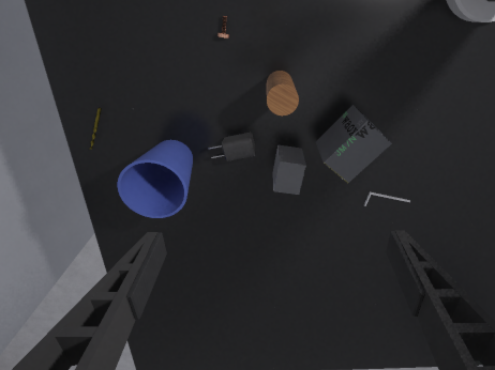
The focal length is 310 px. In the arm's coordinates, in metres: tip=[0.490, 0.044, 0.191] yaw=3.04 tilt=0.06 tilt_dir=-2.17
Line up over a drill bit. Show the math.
Drill bit: at (95, 126)
Spot straight below the gripper: (270, 109)
Gap right in the picture ≈ -0.211 m
Gap up in the picture ≈ -0.042 m
Picture right, in the arm's axes = (cos(yaw), sin(yaw)) = (cos(3.04), sin(3.04)) = (-0.995, 0.101)
Picture up, in the arm's axes = (-sin(yaw), cos(yaw)) = (-0.101, -0.995)
Move = gap right · picture right + gap up · picture up = -0.211 · (-0.995, 0.101) + (-0.042) · (-0.101, -0.995) = (0.214, 0.020) m
Goal = tip + move = (0.490, 0.044) + (0.214, 0.020) = (0.704, 0.064) m
Distance to move = √(0.214² + 0.020²) = 0.215 m
Already lined up (within 0.02 m)? 0.215 ≥ 0.02, so no
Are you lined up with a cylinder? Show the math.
Cylinder: at (281, 93)
Spot straight below the gripper: (270, 109)
Gap right in the picture ≈ 0.011 m
Gap up in the picture ≈ 0.015 m
Picture right, in the arm's axes = (cos(yaw), sin(yaw)) = (cos(3.04), sin(3.04)) = (-0.995, 0.101)
Picture up, in the arm's axes = (-sin(yaw), cos(yaw)) = (-0.101, -0.995)
Move = gap right · picture right + gap up · picture up = 0.011 · (-0.995, 0.101) + 0.015 · (-0.101, -0.995) = (-0.012, -0.014) m
Goal = tip + move = (0.490, 0.044) + (-0.012, -0.014) = (0.478, 0.030) m
Distance to move = √((-0.012)² + (-0.014)²) = 0.018 m
Lined up (within 0.02 m)? 0.018 < 0.02, so yes
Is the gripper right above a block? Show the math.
Block: at (288, 170)
Spot straight below the gripper: (270, 109)
Gap right in the picture ≈ 0.021 m
Gap up in the picture ≈ -0.081 m
Picture right, in the arm's axes = (cos(yaw), sin(yaw)) = (cos(3.04), sin(3.04)) = (-0.995, 0.101)
Picture up, in the arm's axes = (-sin(yaw), cos(yaw)) = (-0.101, -0.995)
Move = gap right · picture right + gap up · picture up = 0.021 · (-0.995, 0.101) + (-0.081) · (-0.101, -0.995) = (-0.013, 0.083) m
Goal = tip + move = (0.490, 0.044) + (-0.013, 0.083) = (0.477, 0.127) m
Distance to move = √((-0.013)² + 0.083²) = 0.084 m
Lined up (within 0.02 m)? 0.084 ≥ 0.02, so no
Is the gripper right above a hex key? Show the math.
Hex key: at (385, 197)
Spot straight below the gripper: (270, 109)
Gap right in the picture ≈ 0.162 m
Gap up in the picture ≈ -0.151 m
Picture right, in the arm's axes = (cos(yaw), sin(yaw)) = (cos(3.04), sin(3.04)) = (-0.995, 0.101)
Picture up, in the arm's axes = (-sin(yaw), cos(yaw)) = (-0.101, -0.995)
Move = gap right · picture right + gap up · picture up = 0.162 · (-0.995, 0.101) + (-0.151) · (-0.101, -0.995) = (-0.146, 0.167) m
Goal = tip + move = (0.490, 0.044) + (-0.146, 0.167) = (0.344, 0.211) m
Distance to move = √((-0.146)² + 0.167²) = 0.222 m
Lined up (within 0.02 m)? 0.222 ≥ 0.02, so no
